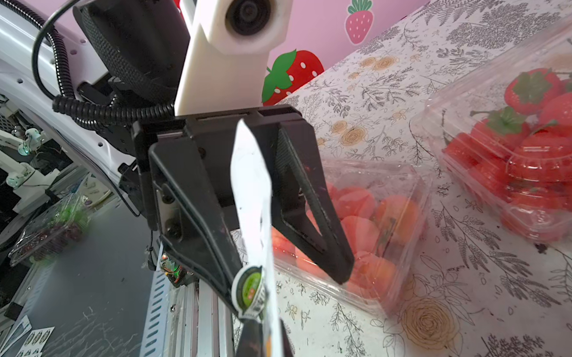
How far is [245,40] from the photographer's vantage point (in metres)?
0.13

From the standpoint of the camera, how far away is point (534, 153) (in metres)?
0.23

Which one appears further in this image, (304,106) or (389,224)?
(304,106)

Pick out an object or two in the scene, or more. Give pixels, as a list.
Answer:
- white sticker sheet (253, 198)
- round green sticker (249, 292)

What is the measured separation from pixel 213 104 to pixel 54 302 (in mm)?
620

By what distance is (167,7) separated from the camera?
177mm

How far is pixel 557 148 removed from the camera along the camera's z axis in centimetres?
22.7

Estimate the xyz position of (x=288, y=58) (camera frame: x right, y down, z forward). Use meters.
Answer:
(0.002, -0.262, 0.677)

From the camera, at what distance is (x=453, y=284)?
0.849ft

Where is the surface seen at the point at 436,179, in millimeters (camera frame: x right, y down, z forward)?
(164, 0, 334)

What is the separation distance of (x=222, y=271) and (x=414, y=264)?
0.733 ft

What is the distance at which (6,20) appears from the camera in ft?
0.84

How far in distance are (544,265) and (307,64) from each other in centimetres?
57.4

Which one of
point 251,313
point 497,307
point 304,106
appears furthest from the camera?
point 304,106

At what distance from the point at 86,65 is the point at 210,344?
12.29 inches

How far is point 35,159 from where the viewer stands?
1.10m

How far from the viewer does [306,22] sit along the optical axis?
647 millimetres

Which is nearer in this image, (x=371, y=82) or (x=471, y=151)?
(x=471, y=151)
